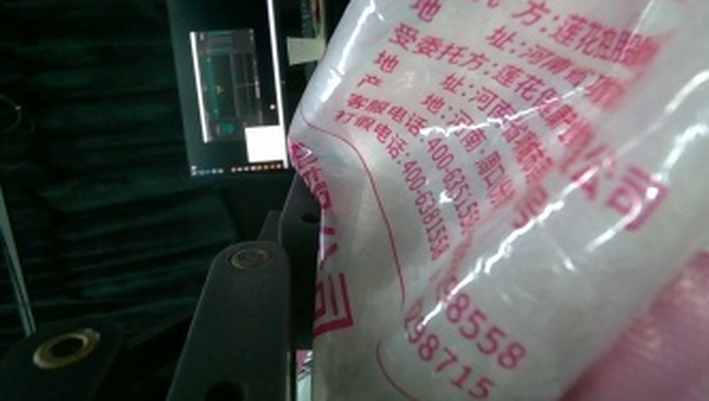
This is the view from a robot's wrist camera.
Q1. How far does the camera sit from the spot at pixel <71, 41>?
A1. ~6.6 feet

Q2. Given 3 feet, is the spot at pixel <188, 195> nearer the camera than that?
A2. No

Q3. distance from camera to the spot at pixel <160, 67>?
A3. ~6.8 feet

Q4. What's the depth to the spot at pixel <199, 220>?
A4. ~7.4 feet

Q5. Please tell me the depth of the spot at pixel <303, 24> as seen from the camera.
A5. ~5.5 feet

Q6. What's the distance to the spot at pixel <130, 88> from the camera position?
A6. ~6.8 feet

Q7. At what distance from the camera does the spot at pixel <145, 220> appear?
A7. ~7.3 feet

